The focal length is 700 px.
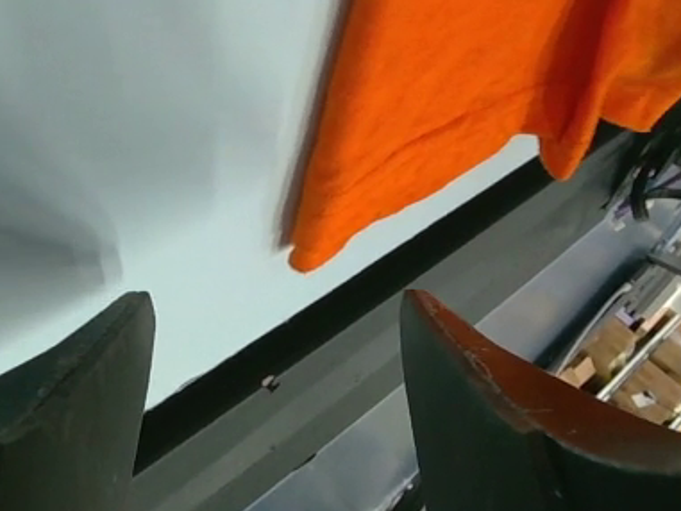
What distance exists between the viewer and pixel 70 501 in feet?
0.30

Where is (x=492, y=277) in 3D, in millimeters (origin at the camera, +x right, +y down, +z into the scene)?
(82, 11, 391)

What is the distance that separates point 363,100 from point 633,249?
26.00 inches

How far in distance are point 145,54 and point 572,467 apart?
0.09 meters

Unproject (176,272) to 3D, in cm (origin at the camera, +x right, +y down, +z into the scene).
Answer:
(-4.1, 0.4, 17.1)

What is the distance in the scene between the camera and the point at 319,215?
18.6cm

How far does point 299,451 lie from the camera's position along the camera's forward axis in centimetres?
35.0

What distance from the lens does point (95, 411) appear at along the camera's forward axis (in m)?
0.10

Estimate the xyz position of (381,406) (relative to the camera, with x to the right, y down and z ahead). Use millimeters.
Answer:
(23, 86, 412)

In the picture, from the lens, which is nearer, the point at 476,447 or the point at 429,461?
the point at 476,447

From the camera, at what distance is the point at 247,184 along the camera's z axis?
167mm

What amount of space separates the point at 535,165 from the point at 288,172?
0.613 ft

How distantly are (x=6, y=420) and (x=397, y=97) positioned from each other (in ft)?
0.42

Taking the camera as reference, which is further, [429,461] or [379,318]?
[379,318]

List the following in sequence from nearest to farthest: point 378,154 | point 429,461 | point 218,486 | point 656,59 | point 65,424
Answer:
point 65,424 → point 429,461 → point 378,154 → point 656,59 → point 218,486

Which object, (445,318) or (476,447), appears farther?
(445,318)

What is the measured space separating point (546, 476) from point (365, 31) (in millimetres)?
107

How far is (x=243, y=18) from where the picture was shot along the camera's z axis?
0.13 meters

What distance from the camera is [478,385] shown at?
0.10 meters

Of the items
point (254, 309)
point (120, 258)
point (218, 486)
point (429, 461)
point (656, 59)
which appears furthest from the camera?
point (218, 486)

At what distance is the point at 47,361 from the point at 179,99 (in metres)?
0.06

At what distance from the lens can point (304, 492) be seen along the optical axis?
42.2cm

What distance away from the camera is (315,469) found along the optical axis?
1.322 ft
